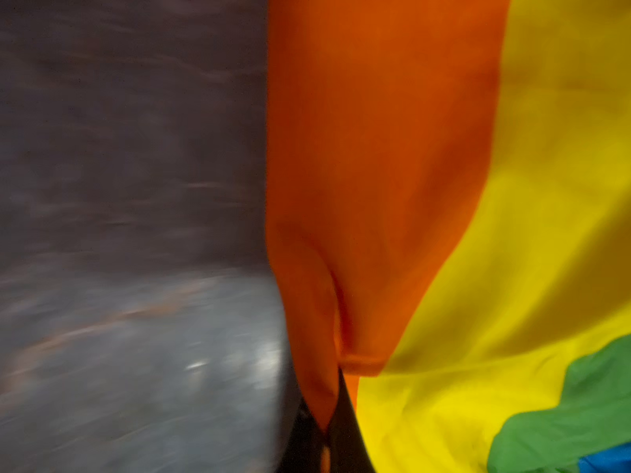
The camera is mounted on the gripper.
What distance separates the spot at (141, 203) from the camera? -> The spot at (141, 203) sits about 10.5cm away.
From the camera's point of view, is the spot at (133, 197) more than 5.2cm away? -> yep
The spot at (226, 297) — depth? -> The spot at (226, 297) sits about 11.9cm away.
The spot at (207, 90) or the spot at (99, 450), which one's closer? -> The nearer one is the spot at (207, 90).
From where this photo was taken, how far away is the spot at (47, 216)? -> Close to 10.1cm.
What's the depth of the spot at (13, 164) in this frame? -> 9.6cm from the camera.
